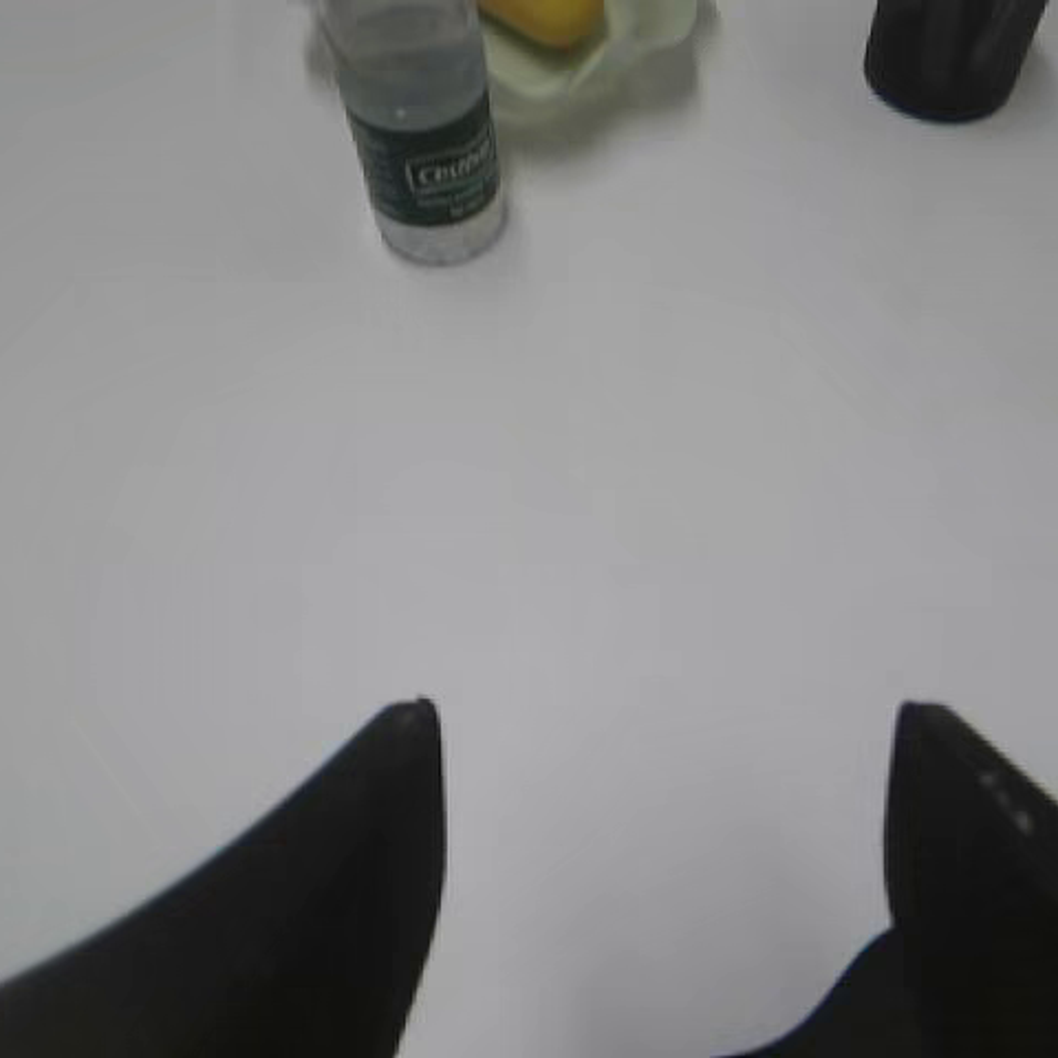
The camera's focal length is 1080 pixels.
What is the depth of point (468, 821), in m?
0.367
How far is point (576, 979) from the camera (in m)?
0.343
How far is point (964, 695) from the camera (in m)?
0.395
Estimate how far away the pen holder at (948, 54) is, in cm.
51.9
